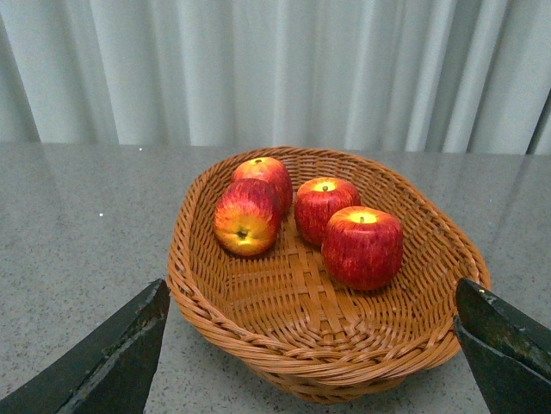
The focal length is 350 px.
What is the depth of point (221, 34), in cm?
60.2
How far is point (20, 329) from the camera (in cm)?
27.7
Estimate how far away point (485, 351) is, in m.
0.085
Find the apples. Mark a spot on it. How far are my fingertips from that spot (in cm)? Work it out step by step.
Where the fingertips would meet: pixel (305, 284), depth ≈ 10.2 cm
Apples: pixel (362, 247), depth ≈ 27.4 cm
Ahead = object depth − fingertip depth = 27.4 − 10.2 = 17.2 cm
Right of the fingertips ≈ 6.0 cm
Down from the fingertips ≈ 0.6 cm
Straight-line distance = √(ahead² + right² + down²) = √(17.2² + 6.0² + 0.6²) = 18.2 cm
